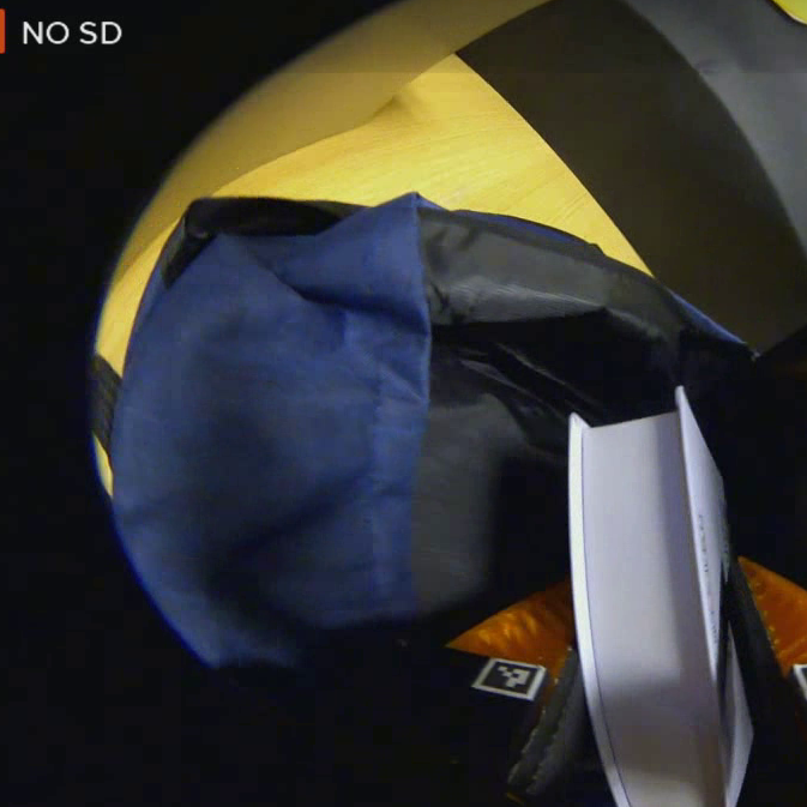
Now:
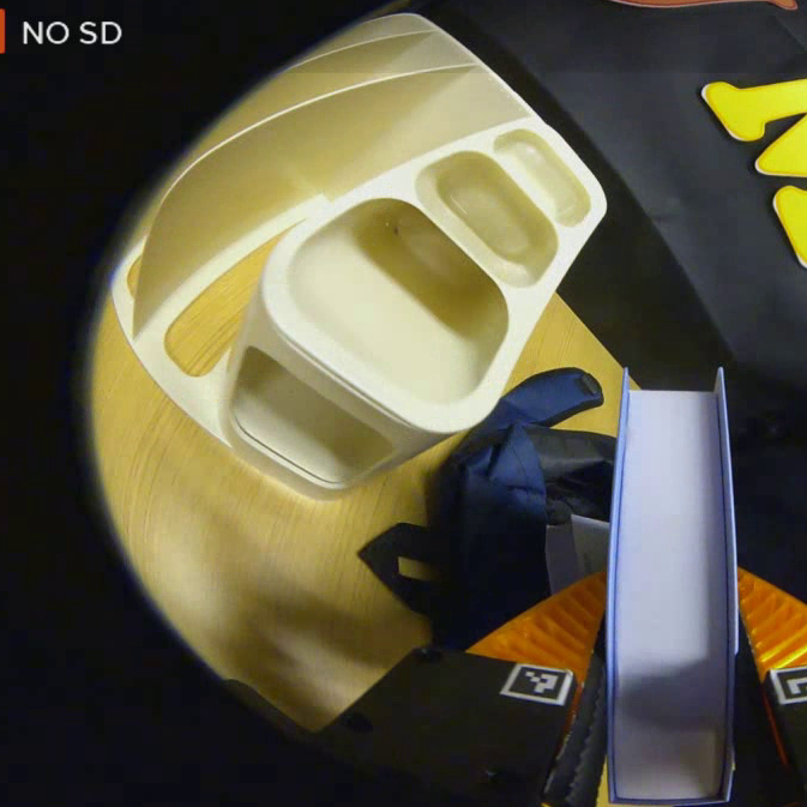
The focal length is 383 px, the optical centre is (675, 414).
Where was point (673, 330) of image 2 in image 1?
[727, 219]
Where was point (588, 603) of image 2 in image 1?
on the gripper
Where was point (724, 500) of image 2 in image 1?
moved
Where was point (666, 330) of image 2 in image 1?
[717, 219]
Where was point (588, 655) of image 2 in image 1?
on the gripper
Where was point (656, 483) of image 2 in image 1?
moved
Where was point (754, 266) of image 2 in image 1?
out of view
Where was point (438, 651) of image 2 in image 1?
on the gripper
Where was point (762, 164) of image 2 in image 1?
out of view
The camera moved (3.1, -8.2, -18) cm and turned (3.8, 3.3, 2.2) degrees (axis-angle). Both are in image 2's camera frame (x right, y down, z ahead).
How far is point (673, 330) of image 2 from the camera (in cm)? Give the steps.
Same point in image 1: (727, 219)
Lens distortion: too large to triangulate
Depth ~ 58.8 cm
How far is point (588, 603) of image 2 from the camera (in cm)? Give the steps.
Same point in image 1: it moves with the camera, so can't triangulate
Depth ~ 10.8 cm
